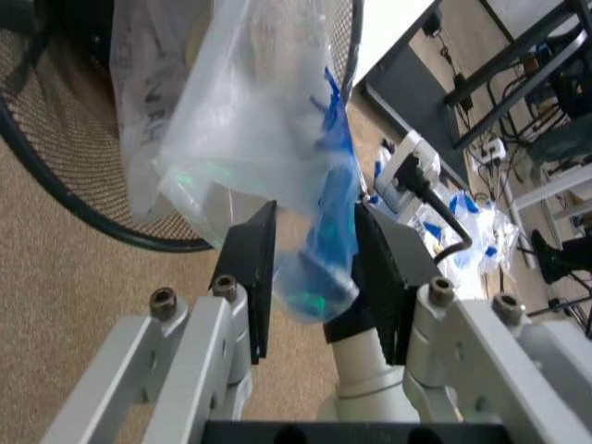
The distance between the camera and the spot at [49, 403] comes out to 36.3 centimeters.
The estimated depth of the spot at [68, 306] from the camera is 40.2 centimeters.
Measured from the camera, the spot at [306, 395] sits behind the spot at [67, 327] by 19.0 centimeters.
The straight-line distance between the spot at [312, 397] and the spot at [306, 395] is 1.4 centimeters.
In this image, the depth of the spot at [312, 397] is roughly 59.0 centimeters.
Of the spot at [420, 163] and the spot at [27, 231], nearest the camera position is the spot at [420, 163].
